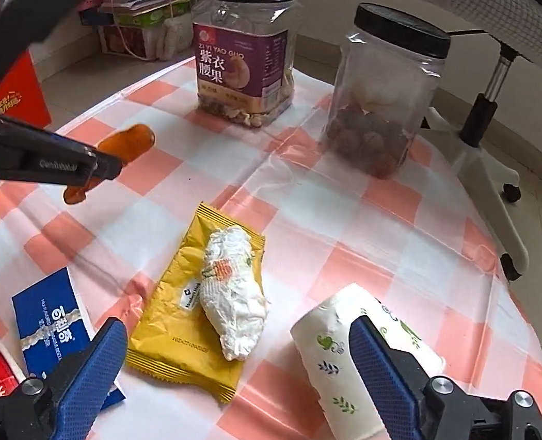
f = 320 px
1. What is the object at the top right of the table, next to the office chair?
A clear jar with a black lid
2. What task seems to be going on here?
Picking up items from a table
3. Which has the larger distance to the camera, the paper cup at (338,365) or the surface at (261,47)?
The surface at (261,47).
4. Do you think the blue wrapper at (50,319) or the cashew jar at (245,51) is closer to the camera?
The blue wrapper.
5. Estimate the depth separation of the surface at (75,51) relative to the surface at (116,404). A rough figure will do.
901 millimetres.
6. Need the farther of the crumpled tissue at (235,298) and the surface at (420,326) from the camera.
The surface at (420,326).
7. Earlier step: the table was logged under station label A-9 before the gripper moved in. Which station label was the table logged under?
The table was logged under station label A-9.
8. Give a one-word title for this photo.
Tabletop
